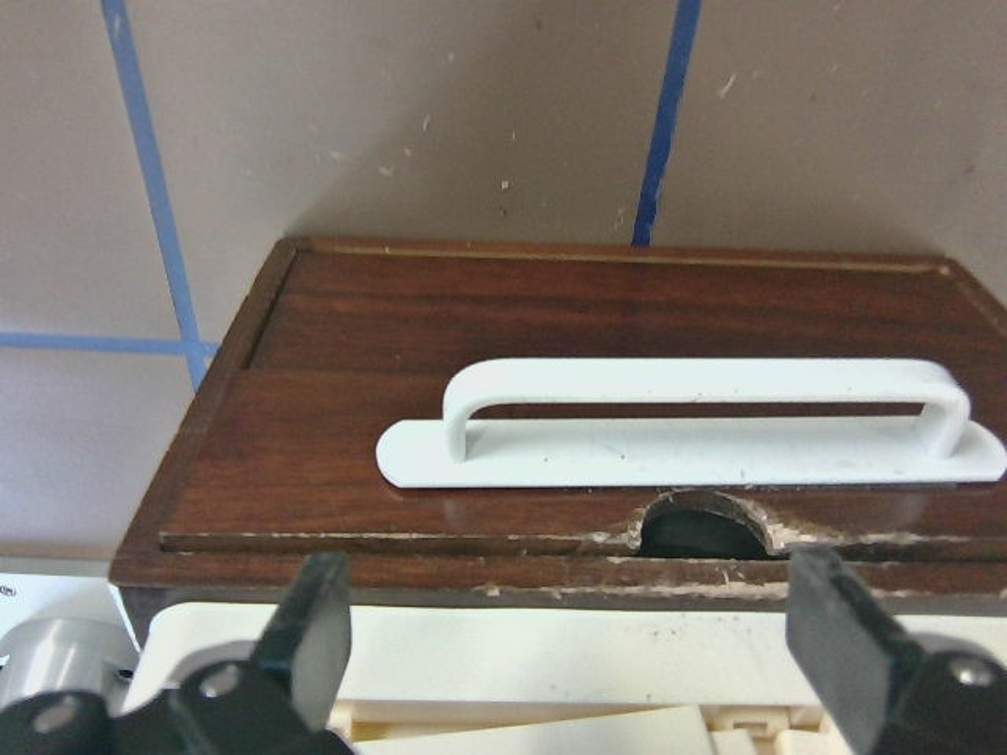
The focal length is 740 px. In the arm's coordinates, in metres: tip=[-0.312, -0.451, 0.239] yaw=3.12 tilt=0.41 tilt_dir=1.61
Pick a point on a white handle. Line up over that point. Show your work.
White handle: at (501, 381)
Where the gripper would land: (551, 358)
Gap right in the image ≈ -0.015 m
Gap up in the image ≈ -0.003 m
Image right, in the arm's axes = (cos(yaw), sin(yaw)) = (cos(3.12), sin(3.12)) = (-1.000, 0.022)
Image up, in the arm's axes = (-sin(yaw), cos(yaw)) = (-0.022, -1.000)
Move = gap right × image right + gap up × image up = -0.015 × (-1.000, 0.022) + (-0.003) × (-0.022, -1.000) = (0.015, 0.003) m
New position = tip + move = (-0.312, -0.451) + (0.015, 0.003) = (-0.297, -0.448) m
Length of the move = √(0.015² + 0.003²) = 0.015 m
Lined up before moving (within 0.02 m)? 0.015 < 0.02, so yes
